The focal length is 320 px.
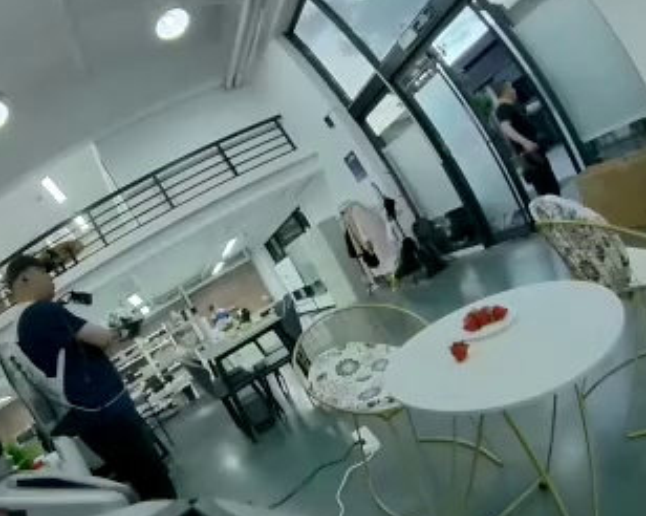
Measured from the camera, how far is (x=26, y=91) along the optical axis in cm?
331.0

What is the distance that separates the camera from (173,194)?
16.471 ft

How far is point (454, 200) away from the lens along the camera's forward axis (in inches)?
189.36

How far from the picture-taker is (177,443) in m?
2.68

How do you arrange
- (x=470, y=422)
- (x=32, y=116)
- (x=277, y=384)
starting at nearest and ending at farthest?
(x=470, y=422), (x=277, y=384), (x=32, y=116)

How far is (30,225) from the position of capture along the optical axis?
3968 millimetres

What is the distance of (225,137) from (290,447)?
5.29m

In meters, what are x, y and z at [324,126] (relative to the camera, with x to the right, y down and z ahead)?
(0.092, -2.158, 5.496)

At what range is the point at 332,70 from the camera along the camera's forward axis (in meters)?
5.27

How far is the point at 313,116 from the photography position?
5541 millimetres

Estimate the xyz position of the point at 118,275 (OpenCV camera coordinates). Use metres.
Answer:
(-3.049, 0.136, 4.187)

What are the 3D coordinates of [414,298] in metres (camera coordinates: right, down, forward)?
(1.162, 0.482, 4.221)

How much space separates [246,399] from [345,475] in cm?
131.4

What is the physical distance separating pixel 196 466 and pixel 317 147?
5.29 m

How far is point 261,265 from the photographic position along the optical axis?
6.06 m

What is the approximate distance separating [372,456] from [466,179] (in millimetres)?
4062

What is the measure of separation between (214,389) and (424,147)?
4.30 meters

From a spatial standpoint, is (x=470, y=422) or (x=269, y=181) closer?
(x=470, y=422)

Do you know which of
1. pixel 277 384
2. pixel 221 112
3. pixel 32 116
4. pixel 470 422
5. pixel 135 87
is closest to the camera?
pixel 470 422

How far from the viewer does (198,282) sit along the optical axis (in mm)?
5519

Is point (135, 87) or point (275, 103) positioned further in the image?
point (275, 103)

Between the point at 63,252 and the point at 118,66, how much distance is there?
3.22 m
